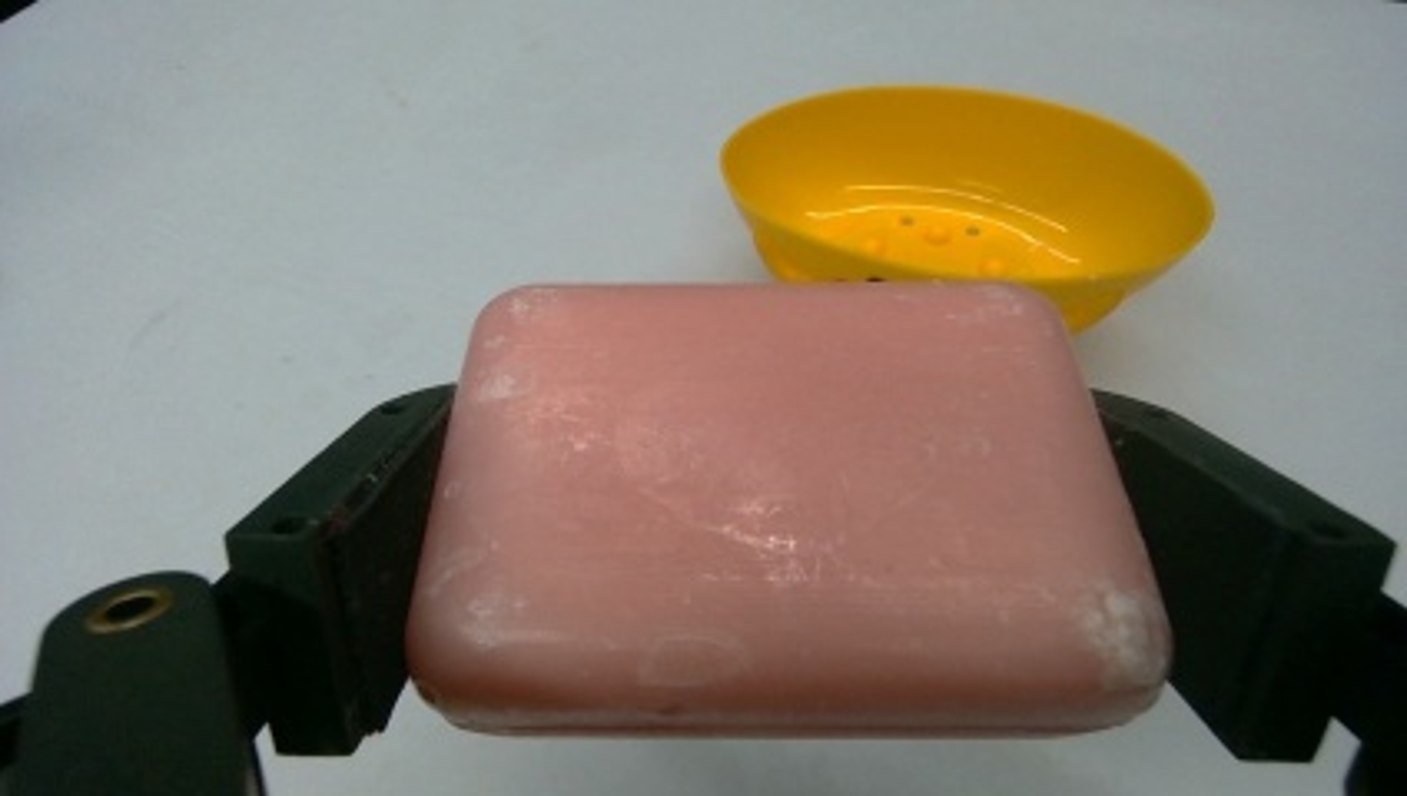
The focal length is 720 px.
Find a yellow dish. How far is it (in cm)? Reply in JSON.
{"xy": [970, 200], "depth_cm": 22.3}
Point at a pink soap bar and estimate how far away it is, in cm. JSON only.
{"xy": [781, 512], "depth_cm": 7.1}
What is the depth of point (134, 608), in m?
0.063
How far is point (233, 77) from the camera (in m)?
0.386
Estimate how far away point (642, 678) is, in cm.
6.4
